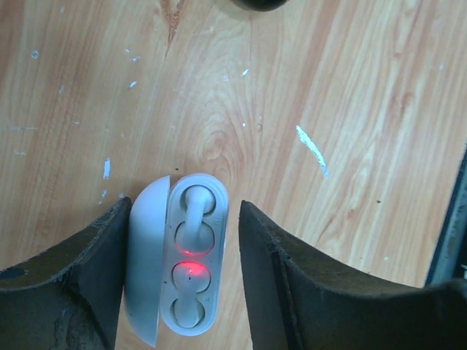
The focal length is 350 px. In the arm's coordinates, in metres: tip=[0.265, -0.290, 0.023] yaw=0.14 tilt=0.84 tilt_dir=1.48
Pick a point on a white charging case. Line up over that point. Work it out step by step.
White charging case: pixel (179, 261)
Spot straight below the gripper: (185, 208)
Gap right in the picture ≈ -0.005 m
Gap up in the picture ≈ -0.020 m
Picture right, in the arm's axes = (cos(yaw), sin(yaw)) = (cos(0.14), sin(0.14)) = (0.990, 0.140)
Picture up, in the arm's axes = (-sin(yaw), cos(yaw)) = (-0.140, 0.990)
Move = gap right × picture right + gap up × picture up = -0.005 × (0.990, 0.140) + (-0.020) × (-0.140, 0.990) = (-0.002, -0.021) m
Target = tip + move = (0.265, -0.290) + (-0.002, -0.021) = (0.263, -0.311) m
Length of the move = √((-0.002)² + (-0.021)²) = 0.021 m
Lined up before the move (within 0.02 m)? 0.021 ≥ 0.02, so no
